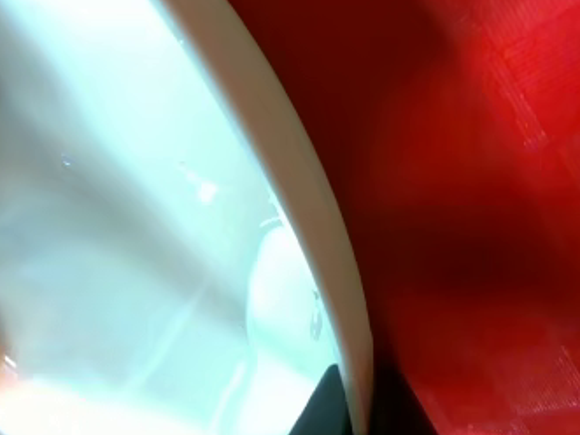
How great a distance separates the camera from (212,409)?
0.13m

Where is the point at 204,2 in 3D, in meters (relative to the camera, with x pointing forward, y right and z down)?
(0.081, -0.012, -0.031)

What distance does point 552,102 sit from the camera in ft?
0.21

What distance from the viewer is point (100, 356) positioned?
0.15 m

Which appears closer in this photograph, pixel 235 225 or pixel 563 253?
pixel 563 253

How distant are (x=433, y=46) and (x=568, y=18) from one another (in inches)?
0.64

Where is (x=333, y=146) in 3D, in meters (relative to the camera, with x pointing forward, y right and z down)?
(0.083, 0.007, -0.010)

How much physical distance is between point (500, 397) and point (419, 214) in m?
0.03

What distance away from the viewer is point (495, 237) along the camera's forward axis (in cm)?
7.6

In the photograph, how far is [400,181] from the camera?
0.261 feet

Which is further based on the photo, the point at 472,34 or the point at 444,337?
the point at 444,337

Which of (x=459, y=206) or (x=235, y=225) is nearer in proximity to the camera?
(x=459, y=206)

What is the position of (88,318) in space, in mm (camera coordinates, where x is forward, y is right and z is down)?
(141, -46, 23)

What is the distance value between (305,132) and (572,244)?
40 mm

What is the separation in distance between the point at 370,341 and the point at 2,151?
89 mm

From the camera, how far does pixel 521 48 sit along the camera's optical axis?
0.06m

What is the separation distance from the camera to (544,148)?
6.6 cm

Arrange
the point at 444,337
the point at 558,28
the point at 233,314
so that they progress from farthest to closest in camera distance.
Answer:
the point at 233,314 > the point at 444,337 > the point at 558,28

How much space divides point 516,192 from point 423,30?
0.078 ft

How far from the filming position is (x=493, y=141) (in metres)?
0.07

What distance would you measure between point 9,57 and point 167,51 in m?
0.04

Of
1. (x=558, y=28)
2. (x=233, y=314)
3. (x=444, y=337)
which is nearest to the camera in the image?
(x=558, y=28)

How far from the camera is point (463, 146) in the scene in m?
0.07
